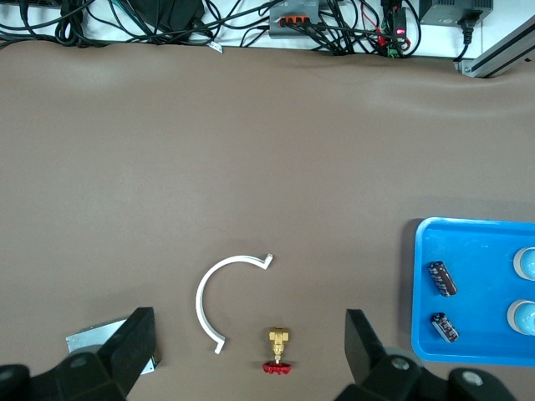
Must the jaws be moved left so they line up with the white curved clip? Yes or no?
yes
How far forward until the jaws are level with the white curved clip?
~416 mm
